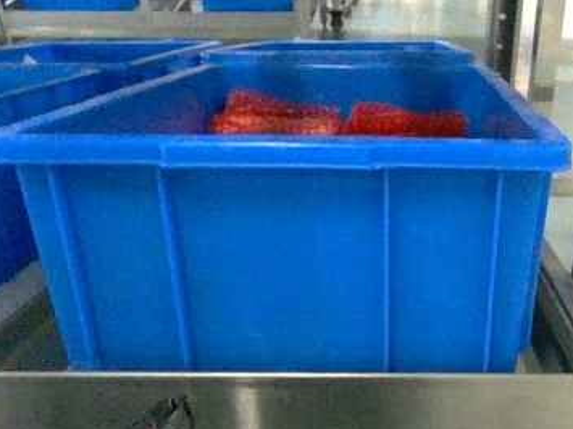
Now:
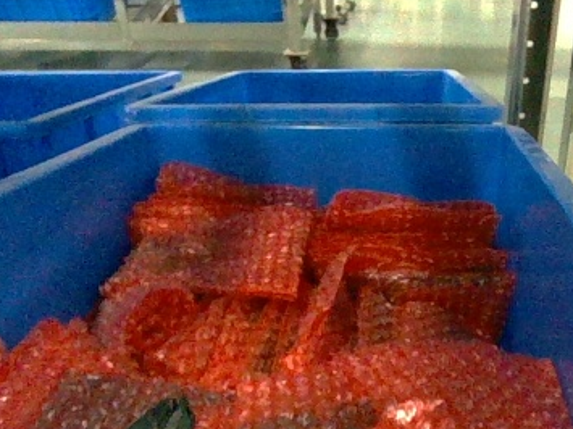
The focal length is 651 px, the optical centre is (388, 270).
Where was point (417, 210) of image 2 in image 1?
[411, 117]
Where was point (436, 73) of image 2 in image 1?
[429, 42]
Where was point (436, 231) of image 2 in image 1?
[424, 128]
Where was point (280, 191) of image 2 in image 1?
[314, 109]
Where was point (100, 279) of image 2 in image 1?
hidden
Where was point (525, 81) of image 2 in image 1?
[498, 44]
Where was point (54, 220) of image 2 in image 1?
[173, 111]
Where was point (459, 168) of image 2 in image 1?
[442, 96]
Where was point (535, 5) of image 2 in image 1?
out of view
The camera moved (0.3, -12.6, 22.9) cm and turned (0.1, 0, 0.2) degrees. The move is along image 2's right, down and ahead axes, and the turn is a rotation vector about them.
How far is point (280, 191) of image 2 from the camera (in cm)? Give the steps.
Same point in image 1: (314, 109)
Lens distortion: small
Corrected for the turn = (314, 109) rotated by (-0.1, 0, -0.2) degrees = (313, 110)
Parallax in y = 110 - 191 = -81 px
Pixels from centre = 110 - 270 = -160 px
Depth = (focal length × move down - pixels from centre × move ahead) / parallax = (651 × (-12.6) - (-160) × 22.9) / (-81) = (-8202.6 - (-3664)) / (-81) = -4538.6 / (-81) = 56.0 cm
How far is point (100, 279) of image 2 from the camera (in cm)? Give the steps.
Same point in image 1: hidden, so can't triangulate
Estimated depth ≈ 48.4 cm
